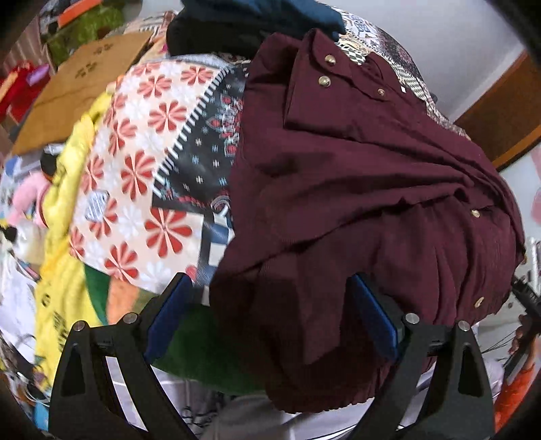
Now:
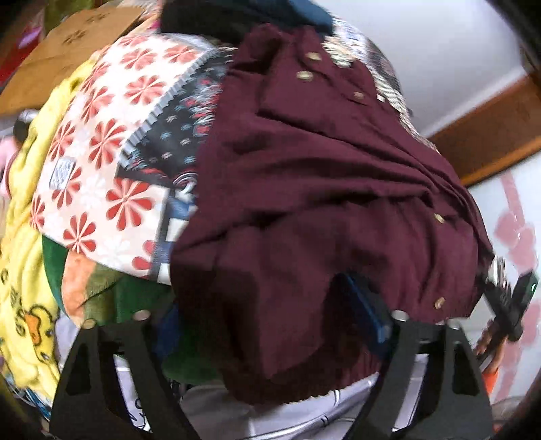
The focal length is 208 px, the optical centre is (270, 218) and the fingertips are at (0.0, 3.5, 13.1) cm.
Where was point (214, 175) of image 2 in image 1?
[248, 198]
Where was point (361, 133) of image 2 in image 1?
[390, 133]
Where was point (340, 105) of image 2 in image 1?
[364, 106]
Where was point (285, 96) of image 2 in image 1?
[309, 105]
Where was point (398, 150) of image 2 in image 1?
[428, 145]
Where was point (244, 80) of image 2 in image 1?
[265, 93]
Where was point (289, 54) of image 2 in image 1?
[306, 61]
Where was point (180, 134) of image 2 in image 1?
[209, 157]
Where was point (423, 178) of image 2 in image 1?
[456, 173]
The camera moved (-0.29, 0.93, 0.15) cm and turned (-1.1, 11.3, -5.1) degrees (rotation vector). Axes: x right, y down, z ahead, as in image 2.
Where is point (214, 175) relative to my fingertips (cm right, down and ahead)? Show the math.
In image 1: (248, 198)
Lens distortion: too large to triangulate
Estimated depth ≈ 13.8 cm
Right of the camera ≈ -3.9 cm
Down from the camera ≈ -3.0 cm
Offset = (right, down, depth) − fingertips = (-3.9, -3.0, 13.8) − (0.0, 3.5, 13.1) = (-3.9, -6.5, 0.7) cm
Would closing now pinch that exact spot? no
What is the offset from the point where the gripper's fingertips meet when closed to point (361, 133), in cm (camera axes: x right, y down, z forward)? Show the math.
In image 1: (390, 133)
Lens distortion: too large to triangulate
Estimated depth ≈ 19.1 cm
Right of the camera ≈ 9.6 cm
Down from the camera ≈ -8.9 cm
Offset = (right, down, depth) − fingertips = (9.6, -8.9, 19.1) − (0.0, 3.5, 13.1) = (9.6, -12.4, 6.0) cm
Would closing now pinch that exact spot? no
